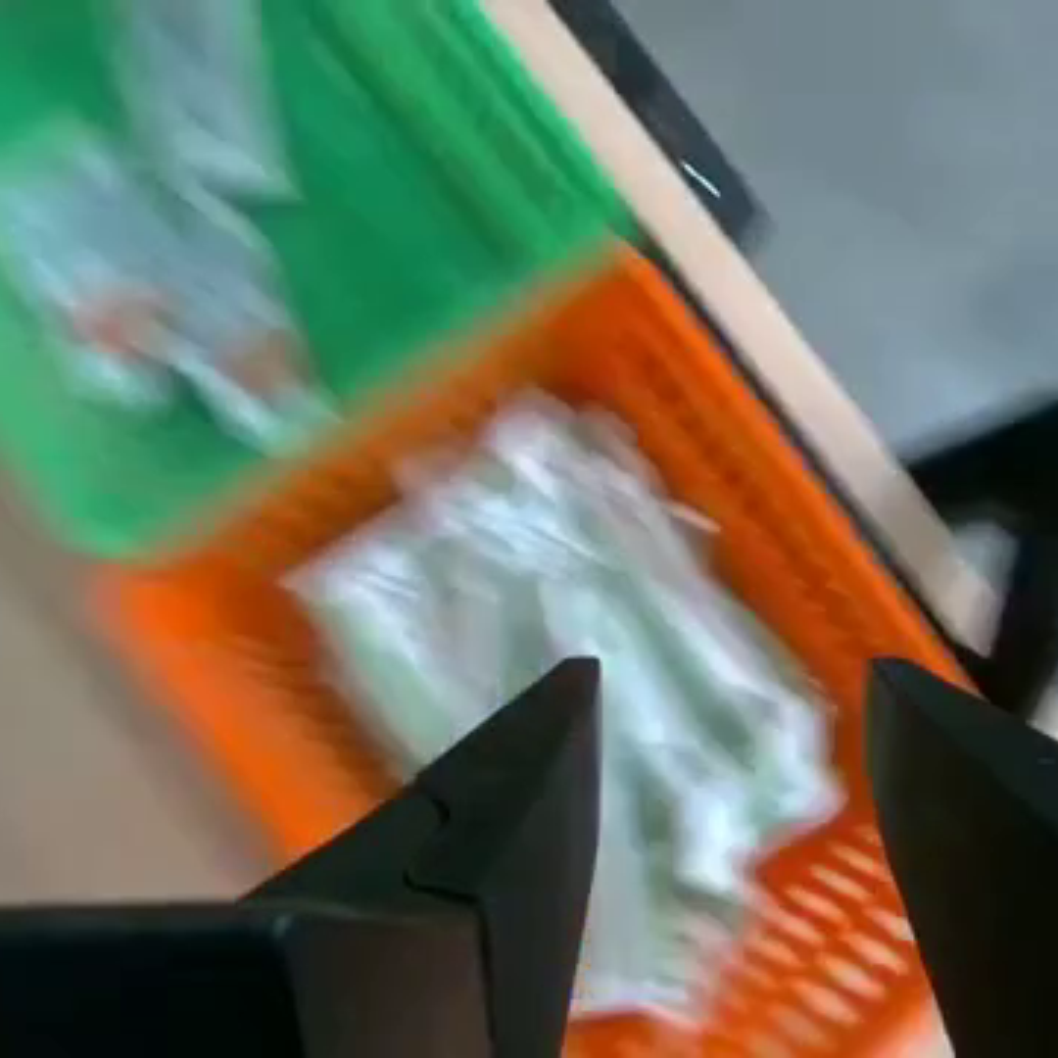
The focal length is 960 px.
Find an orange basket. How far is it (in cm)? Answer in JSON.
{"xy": [824, 994], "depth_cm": 18.5}
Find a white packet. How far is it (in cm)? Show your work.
Location: (204, 104)
Edges: (134, 113), (272, 85)
Apparent span = √((272 − 134)² + (113 − 85)²) = 141 px
Physical span ≈ 3.1 cm
Depth = focal length × physical span / apparent span = 960 × 3.1 / 141 = 21.1 cm
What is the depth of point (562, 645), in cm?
18.5
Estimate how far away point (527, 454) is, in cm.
20.1
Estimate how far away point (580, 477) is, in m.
0.205
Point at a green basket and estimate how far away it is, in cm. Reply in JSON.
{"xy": [456, 201], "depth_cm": 22.1}
